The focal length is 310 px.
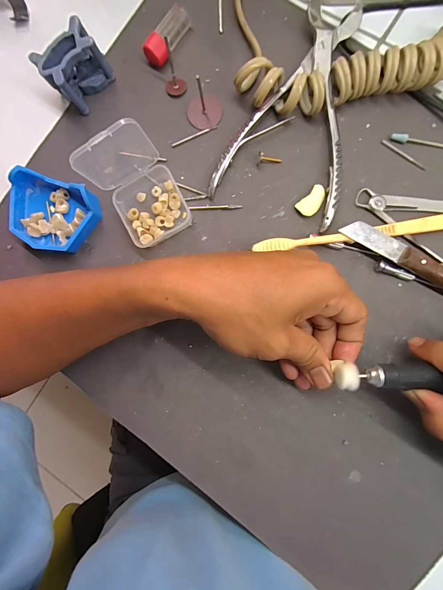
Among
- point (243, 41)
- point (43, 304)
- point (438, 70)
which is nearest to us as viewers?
point (43, 304)

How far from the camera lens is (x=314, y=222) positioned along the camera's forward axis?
0.861ft

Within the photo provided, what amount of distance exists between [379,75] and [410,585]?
1.314 ft

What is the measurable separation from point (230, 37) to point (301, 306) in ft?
0.85

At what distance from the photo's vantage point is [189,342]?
0.27 meters

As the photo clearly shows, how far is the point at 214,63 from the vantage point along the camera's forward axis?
28.0 cm

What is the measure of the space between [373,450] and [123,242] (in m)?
0.28

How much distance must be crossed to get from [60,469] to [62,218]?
126.4cm

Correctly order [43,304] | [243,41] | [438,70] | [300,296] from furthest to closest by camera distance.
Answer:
[243,41] → [438,70] → [43,304] → [300,296]

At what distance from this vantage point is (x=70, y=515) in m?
0.63

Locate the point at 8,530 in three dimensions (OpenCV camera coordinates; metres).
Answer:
(-0.127, 0.141, 0.184)

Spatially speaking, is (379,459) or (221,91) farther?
(221,91)

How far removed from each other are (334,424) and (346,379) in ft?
0.21

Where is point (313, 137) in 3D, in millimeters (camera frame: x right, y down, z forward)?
(79, -135, 263)

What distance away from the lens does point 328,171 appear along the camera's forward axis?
0.847 ft

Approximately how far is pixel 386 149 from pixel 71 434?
1.39 m

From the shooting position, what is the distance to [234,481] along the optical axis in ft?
0.86

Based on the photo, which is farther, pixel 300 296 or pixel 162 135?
pixel 162 135

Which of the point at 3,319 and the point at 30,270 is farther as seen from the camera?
the point at 30,270

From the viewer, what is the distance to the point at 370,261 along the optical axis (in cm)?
25.7

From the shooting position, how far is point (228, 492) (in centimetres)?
26.4

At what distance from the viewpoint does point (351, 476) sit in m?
0.25

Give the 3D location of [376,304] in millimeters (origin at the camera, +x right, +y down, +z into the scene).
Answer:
(129, 8, 257)
